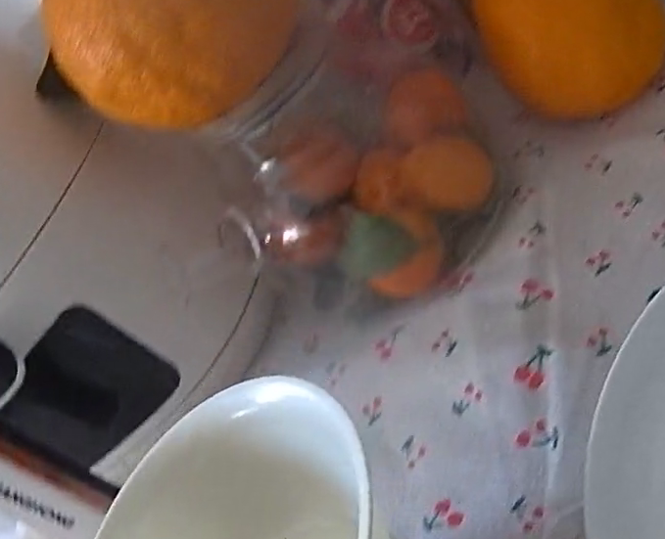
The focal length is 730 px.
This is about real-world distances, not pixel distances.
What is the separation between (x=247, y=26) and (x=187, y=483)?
15.9 cm

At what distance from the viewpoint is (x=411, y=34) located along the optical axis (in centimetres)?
38.6

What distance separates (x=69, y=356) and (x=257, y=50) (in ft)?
0.567

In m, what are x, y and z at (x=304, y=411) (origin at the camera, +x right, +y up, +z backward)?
(-0.007, -0.036, -0.181)

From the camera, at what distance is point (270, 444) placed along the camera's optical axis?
0.191 metres

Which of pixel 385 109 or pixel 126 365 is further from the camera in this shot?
pixel 126 365

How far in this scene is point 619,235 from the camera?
0.975ft

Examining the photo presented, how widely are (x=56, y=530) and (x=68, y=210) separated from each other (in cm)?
15.1

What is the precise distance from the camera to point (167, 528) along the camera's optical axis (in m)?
0.198

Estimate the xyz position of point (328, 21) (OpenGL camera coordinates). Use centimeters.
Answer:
(-0.2, 11.1, -31.1)

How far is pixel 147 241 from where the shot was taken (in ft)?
1.124

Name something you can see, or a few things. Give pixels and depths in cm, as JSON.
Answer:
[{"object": "white bowl", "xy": [234, 518], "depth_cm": 19.7}]

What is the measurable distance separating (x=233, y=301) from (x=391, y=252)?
9.7cm

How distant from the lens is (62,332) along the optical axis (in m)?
0.329

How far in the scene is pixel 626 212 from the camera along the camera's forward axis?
30.2cm

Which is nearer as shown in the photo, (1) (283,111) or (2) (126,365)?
(1) (283,111)

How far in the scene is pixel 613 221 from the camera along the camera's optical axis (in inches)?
11.92

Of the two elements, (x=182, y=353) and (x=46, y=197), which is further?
(x=182, y=353)
